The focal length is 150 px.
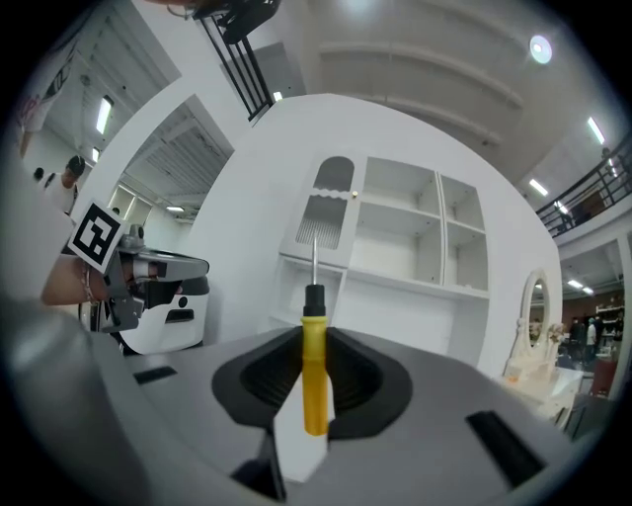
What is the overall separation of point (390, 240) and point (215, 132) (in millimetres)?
2006

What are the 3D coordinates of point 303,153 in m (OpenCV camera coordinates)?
(-0.117, -0.855, 1.136)

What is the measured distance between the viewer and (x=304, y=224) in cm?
63.2

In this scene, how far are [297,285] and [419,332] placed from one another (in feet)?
2.381

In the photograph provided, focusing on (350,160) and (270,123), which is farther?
(270,123)

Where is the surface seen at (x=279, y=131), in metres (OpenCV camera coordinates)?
(-0.402, -1.311, 1.321)

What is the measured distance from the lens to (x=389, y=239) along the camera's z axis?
2.680 ft

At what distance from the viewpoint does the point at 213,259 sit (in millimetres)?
988

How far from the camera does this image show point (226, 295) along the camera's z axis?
0.891 meters

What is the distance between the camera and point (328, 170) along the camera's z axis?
70.3 cm

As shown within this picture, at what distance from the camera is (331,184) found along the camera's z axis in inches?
26.56

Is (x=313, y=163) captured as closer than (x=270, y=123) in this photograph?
Yes

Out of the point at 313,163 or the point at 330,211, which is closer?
the point at 330,211

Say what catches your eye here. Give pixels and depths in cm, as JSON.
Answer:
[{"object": "screwdriver", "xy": [314, 376], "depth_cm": 9.5}]

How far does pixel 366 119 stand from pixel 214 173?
98.83 inches

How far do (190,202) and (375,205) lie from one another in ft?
15.055

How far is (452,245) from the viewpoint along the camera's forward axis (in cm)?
70.4

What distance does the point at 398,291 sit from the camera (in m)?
0.738
